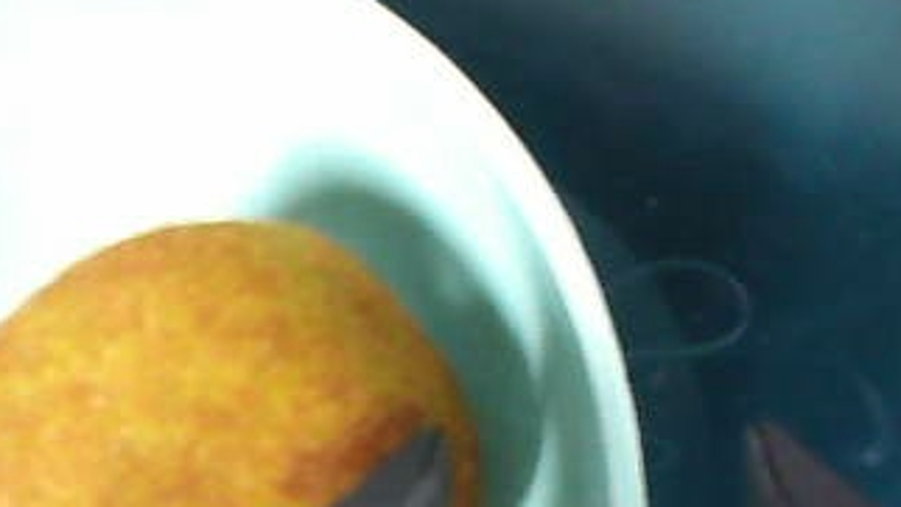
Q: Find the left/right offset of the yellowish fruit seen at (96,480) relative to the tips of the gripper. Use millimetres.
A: 46 millimetres to the left
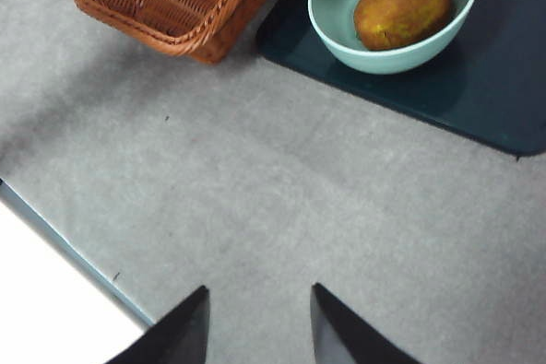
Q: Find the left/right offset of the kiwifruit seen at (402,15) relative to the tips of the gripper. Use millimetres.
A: 104 millimetres to the right
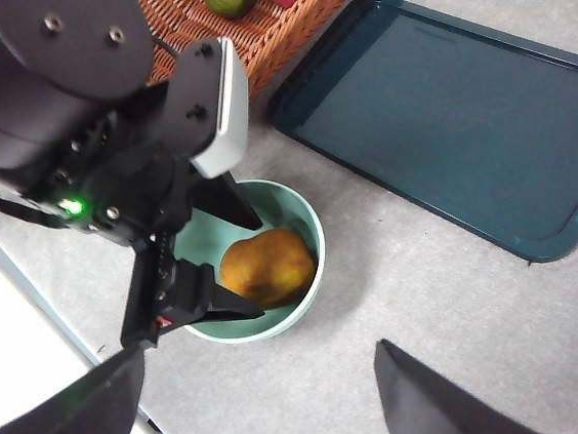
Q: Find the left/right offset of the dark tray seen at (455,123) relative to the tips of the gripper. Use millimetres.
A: 154 millimetres to the right
